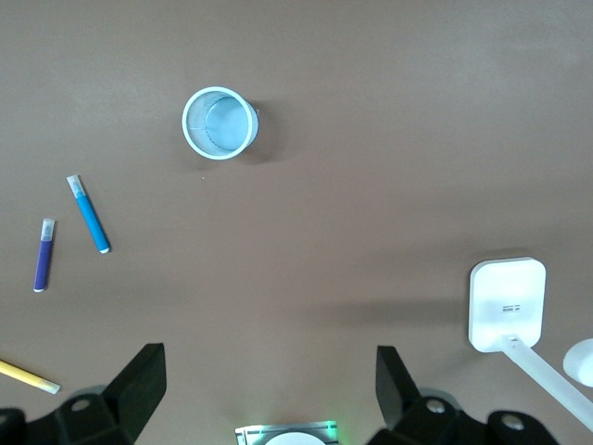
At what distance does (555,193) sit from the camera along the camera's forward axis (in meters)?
0.570

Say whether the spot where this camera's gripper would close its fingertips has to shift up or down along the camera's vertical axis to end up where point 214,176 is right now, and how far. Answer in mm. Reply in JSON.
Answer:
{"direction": "up", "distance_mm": 135}

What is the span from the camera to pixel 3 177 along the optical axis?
1.876 feet

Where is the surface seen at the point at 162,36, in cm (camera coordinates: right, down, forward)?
(-19.8, -27.3, 51.8)

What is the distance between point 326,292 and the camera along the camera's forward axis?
616mm

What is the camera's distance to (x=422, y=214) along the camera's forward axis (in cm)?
58.1

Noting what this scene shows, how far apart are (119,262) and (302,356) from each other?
1.177 feet

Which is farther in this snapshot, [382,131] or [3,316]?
[3,316]

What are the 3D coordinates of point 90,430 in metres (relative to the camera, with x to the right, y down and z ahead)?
(-0.056, 0.055, 0.095)

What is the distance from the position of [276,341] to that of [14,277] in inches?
18.46

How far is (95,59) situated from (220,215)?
293 mm

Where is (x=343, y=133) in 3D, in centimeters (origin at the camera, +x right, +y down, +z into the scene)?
(6.8, -13.8, 55.0)

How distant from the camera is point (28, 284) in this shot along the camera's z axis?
2.029ft

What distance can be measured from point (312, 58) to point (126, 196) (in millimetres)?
362

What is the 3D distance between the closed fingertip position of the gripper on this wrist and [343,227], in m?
0.435

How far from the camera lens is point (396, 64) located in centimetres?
52.4

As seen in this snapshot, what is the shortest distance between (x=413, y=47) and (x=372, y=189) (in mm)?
215

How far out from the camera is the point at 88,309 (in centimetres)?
62.9

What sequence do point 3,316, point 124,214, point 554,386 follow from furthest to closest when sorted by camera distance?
point 3,316 → point 124,214 → point 554,386

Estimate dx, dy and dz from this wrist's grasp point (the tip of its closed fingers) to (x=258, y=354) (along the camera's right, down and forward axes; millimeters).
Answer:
(-61, 177, 485)

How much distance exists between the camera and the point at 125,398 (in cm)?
11.5

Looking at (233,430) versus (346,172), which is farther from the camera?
(233,430)

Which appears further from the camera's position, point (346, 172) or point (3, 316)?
point (3, 316)

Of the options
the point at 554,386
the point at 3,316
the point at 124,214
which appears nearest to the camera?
the point at 554,386

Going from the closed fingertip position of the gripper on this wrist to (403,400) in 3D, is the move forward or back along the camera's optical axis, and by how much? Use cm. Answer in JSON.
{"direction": "back", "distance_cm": 5.1}

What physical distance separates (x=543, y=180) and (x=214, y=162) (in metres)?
0.522

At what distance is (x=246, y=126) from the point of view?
21.33 inches
